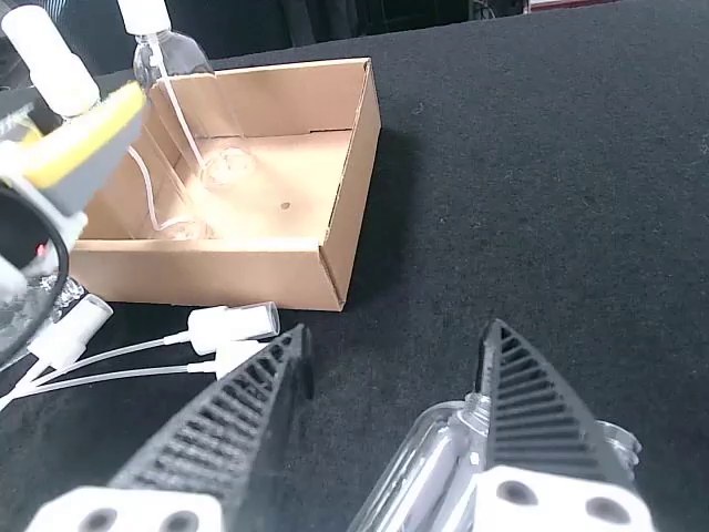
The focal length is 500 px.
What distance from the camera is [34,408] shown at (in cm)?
29.4

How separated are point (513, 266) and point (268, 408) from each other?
0.22 metres

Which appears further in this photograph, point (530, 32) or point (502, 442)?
point (530, 32)

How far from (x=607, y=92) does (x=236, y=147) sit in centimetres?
27.4

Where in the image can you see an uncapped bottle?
[438, 466]

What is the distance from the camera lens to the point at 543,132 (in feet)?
1.15

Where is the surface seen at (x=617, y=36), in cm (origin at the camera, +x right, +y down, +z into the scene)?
(21.5, -18.0, 40.1)

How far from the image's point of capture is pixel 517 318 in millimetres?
270

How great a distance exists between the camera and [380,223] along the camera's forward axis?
32.8 centimetres

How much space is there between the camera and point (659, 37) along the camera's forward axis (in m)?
0.39

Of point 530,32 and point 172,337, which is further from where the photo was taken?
point 530,32

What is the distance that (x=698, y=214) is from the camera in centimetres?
28.7

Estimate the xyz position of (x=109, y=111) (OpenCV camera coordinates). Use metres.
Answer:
(-0.115, -0.073, 0.243)

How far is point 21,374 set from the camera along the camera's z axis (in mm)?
308

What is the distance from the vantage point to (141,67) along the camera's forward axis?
0.29 m

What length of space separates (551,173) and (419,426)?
0.19 metres

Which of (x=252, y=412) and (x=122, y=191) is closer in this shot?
(x=252, y=412)

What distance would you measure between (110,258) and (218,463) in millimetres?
240
